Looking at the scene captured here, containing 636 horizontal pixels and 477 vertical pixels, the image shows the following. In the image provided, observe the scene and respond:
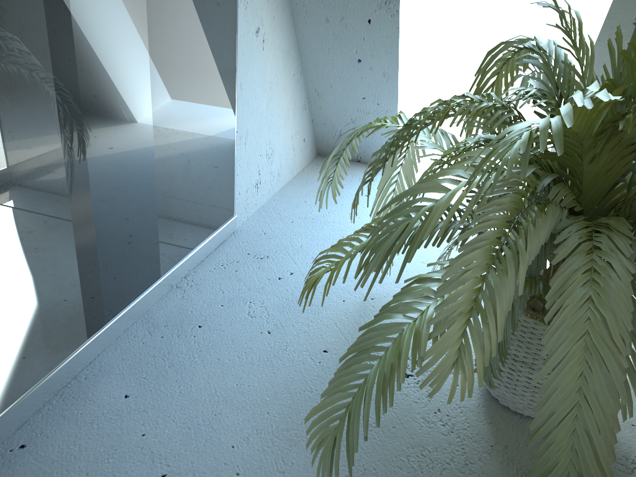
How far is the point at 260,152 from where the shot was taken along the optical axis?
2.10 meters

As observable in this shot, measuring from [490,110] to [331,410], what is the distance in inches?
24.4

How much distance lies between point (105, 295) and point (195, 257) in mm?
439

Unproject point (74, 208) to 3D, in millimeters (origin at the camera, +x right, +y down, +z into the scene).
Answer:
(-511, -62, 1159)

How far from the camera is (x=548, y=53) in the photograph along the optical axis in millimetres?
1174

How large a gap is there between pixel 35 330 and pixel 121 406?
0.81 ft

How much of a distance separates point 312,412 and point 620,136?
0.70 metres

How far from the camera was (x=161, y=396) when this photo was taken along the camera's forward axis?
124cm

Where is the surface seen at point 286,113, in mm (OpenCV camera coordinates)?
(-131, -521, 2295)

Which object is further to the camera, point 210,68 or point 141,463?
point 210,68

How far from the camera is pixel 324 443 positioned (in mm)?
905

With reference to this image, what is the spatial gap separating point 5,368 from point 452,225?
2.98 feet

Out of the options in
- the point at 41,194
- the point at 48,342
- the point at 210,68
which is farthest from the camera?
the point at 210,68

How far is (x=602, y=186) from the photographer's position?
1042 mm

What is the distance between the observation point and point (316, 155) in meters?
2.87

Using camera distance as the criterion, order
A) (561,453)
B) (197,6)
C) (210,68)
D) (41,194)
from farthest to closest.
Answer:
(210,68) → (197,6) → (41,194) → (561,453)

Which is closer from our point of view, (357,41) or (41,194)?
(41,194)

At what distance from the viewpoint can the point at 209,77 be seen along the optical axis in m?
1.60

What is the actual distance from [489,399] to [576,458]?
0.50m

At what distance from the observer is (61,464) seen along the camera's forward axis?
1.06 metres

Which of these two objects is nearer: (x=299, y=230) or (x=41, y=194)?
(x=41, y=194)

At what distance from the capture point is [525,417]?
1273mm

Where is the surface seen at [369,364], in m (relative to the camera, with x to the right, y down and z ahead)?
(0.08, 0.20, 0.88)
